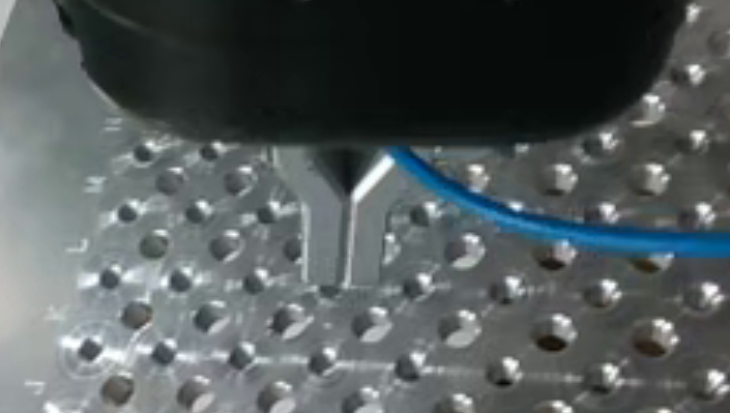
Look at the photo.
The range from the camera to the spot at (719, 131) is 23.1 centimeters.
The spot at (225, 197) lies at roughly 24.7 centimeters from the camera.
The z-distance from the camera to the spot at (88, 97) is 27.6 centimeters.
Relative to the camera, the spot at (380, 389) sits at a depth of 21.2 centimeters.
Checking the spot at (181, 166) against the spot at (383, 392), the one with less depth is the spot at (383, 392).
The spot at (719, 131) lies at a distance from the spot at (88, 97) of about 17.1 centimeters.
Measured point to point, the spot at (380, 389) and the spot at (504, 399) are 2.7 centimeters apart.
